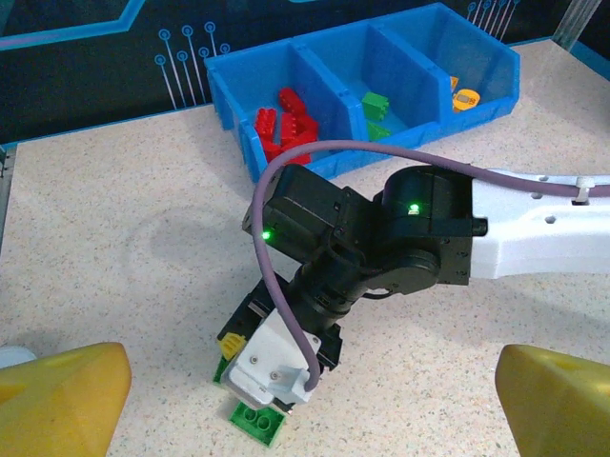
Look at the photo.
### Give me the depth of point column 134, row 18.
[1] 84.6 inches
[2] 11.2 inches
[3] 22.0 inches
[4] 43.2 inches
3

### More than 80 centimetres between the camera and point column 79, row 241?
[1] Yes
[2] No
2

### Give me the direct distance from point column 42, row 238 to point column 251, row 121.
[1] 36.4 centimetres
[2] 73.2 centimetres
1

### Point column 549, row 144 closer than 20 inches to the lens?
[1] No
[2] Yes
1

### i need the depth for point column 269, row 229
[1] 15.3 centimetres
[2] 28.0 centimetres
2

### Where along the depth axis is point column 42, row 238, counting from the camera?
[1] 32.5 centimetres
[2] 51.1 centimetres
2

